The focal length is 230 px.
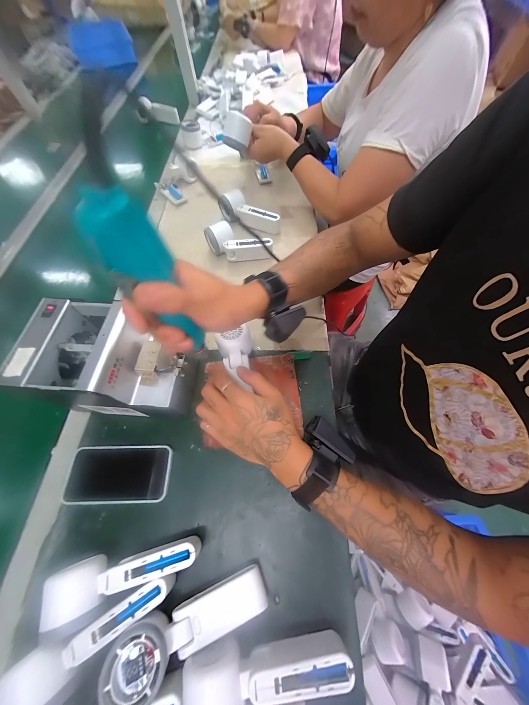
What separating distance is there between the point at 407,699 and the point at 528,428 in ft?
2.049

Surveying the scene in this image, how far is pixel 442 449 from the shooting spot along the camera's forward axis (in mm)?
248

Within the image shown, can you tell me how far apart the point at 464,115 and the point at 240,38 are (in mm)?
1477

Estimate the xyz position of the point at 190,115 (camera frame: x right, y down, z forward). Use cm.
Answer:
(-29.2, -93.6, 89.5)

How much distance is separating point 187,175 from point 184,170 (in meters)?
0.012

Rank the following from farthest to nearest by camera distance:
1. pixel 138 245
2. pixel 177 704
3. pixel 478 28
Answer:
pixel 478 28, pixel 177 704, pixel 138 245

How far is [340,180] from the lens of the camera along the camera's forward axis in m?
0.492

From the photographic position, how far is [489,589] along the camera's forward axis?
210mm

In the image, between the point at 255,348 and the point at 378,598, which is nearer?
the point at 255,348

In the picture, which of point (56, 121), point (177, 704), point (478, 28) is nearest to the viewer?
point (177, 704)

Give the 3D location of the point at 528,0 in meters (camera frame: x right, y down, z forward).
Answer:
(1.305, -1.738, 1.118)

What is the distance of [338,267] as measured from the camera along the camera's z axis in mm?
352

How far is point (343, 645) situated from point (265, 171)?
0.922 meters

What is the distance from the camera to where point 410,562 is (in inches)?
9.15

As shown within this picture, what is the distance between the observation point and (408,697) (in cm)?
41.5

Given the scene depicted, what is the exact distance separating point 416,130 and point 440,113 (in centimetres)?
4.2

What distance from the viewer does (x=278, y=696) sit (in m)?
0.214

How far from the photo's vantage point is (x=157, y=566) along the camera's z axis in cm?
26.5

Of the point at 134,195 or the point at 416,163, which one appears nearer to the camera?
the point at 416,163

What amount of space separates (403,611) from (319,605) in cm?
40.2

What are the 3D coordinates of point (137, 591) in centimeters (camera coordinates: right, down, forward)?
(-14.3, 26.9, 25.5)

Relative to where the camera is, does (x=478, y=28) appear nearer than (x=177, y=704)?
No

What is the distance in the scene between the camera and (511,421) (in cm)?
18.4
